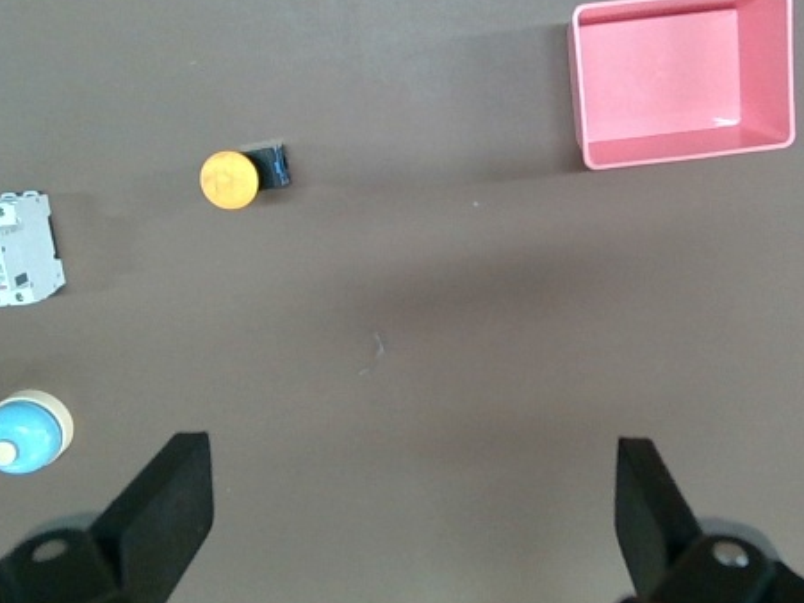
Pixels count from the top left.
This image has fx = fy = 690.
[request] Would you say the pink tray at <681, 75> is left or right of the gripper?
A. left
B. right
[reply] B
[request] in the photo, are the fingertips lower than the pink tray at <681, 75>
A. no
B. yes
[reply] B
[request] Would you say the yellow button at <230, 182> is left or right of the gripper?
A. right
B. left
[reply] B
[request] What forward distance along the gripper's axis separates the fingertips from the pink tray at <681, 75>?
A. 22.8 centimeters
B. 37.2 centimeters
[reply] B
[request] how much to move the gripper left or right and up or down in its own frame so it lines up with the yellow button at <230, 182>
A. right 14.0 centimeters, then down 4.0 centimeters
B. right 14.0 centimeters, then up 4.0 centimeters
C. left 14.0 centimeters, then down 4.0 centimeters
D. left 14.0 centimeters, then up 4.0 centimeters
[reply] D
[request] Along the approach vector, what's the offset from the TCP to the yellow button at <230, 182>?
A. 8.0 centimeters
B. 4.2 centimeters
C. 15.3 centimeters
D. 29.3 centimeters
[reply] D
